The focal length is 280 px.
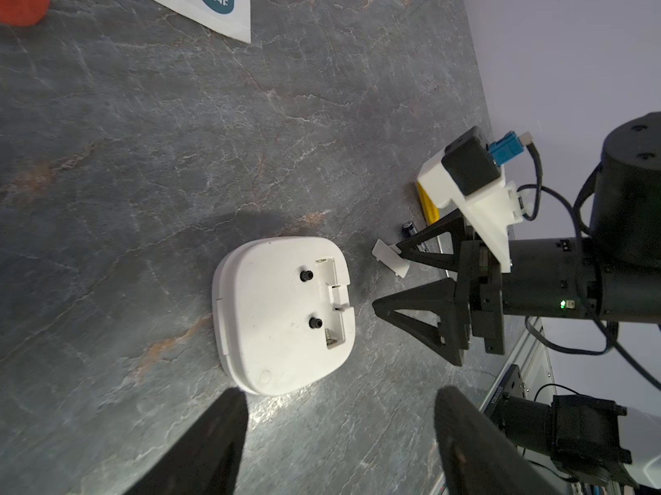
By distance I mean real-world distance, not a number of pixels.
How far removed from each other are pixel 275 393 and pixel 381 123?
283 mm

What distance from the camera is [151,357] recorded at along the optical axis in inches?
6.22

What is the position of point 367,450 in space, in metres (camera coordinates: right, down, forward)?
(0.034, 0.170, 0.250)

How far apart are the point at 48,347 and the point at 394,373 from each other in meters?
0.260

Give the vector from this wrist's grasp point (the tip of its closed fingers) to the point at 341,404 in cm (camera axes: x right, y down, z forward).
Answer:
(0.8, 7.5, 14.2)

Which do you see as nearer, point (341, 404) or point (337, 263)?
point (337, 263)

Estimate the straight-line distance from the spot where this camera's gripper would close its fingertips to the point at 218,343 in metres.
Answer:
0.108

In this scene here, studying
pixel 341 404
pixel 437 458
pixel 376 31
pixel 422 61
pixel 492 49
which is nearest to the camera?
pixel 341 404

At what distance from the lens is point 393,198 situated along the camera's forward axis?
12.57 inches

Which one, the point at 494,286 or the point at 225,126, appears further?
the point at 225,126

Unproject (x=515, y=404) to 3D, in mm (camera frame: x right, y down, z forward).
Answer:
(271, 214, 403)

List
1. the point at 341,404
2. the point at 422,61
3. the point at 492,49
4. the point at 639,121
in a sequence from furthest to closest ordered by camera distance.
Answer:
the point at 492,49, the point at 422,61, the point at 341,404, the point at 639,121

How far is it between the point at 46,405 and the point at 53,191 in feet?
0.311

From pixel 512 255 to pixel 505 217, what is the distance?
3.1 cm

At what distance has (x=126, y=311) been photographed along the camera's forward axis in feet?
0.503

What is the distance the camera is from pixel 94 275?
0.482 ft

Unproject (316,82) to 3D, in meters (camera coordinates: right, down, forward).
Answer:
(-0.013, -0.147, 0.263)

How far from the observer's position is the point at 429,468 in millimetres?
302

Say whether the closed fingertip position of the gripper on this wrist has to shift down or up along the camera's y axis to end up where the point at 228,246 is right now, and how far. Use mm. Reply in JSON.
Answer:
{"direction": "up", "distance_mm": 50}

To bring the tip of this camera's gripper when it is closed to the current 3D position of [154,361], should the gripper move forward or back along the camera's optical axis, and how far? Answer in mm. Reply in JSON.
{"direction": "forward", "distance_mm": 63}

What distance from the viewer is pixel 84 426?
138mm

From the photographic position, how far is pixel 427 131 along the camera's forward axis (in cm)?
39.1

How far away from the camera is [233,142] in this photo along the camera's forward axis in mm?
203

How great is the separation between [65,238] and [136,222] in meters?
0.031

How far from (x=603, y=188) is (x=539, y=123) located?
505 millimetres

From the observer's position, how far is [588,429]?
0.319 m

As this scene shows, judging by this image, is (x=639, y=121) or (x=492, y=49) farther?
(x=492, y=49)
